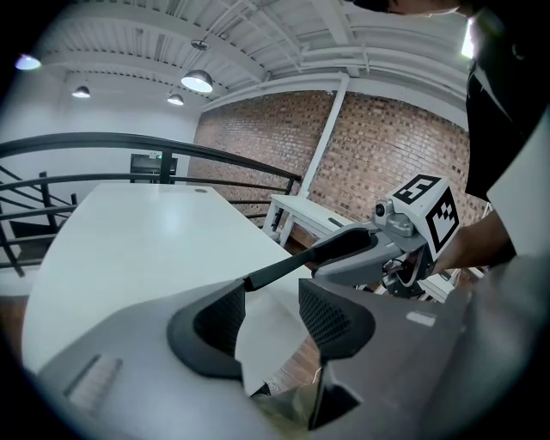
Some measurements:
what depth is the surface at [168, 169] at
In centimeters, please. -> 63.8 cm
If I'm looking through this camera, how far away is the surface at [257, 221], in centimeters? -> 246.5 cm
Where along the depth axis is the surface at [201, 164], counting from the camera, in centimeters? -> 393.0 cm
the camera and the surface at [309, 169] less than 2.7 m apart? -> yes
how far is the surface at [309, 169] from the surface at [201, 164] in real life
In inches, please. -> 157.0 in
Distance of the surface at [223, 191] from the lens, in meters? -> 3.114 m
